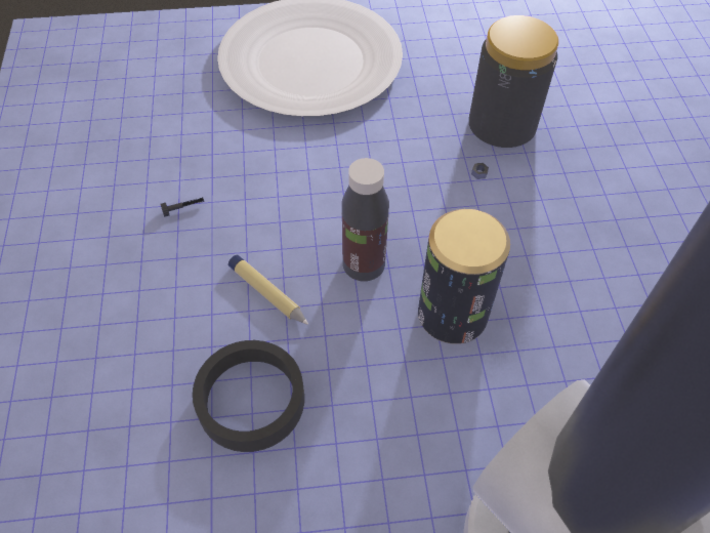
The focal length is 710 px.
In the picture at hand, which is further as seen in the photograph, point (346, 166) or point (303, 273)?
point (346, 166)

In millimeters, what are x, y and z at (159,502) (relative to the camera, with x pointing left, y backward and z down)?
(157, -571, 190)

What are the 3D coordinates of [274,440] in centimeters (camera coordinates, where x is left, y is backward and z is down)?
(6.7, -59.1, 14.4)

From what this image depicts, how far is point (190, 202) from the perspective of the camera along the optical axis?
2.427 ft

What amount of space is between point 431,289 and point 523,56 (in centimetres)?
26.4

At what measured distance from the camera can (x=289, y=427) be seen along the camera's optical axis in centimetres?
59.6

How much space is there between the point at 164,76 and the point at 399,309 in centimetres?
43.0

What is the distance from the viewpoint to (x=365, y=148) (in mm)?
799

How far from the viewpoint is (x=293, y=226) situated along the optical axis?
734mm

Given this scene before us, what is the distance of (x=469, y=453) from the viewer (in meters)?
0.60

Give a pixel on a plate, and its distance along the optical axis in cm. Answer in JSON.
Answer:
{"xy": [309, 55], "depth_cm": 88.4}

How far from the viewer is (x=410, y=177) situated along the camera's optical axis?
77.4 cm

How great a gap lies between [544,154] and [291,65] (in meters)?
0.32

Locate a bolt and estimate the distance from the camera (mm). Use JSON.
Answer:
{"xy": [178, 206], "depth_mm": 737}

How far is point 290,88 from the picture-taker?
849 millimetres

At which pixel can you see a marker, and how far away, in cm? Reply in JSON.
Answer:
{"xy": [266, 289], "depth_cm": 67.3}

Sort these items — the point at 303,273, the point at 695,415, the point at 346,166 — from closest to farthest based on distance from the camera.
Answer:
the point at 695,415 → the point at 303,273 → the point at 346,166

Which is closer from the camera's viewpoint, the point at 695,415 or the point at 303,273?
the point at 695,415

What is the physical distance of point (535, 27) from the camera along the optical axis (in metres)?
0.73

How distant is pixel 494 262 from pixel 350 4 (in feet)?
1.67
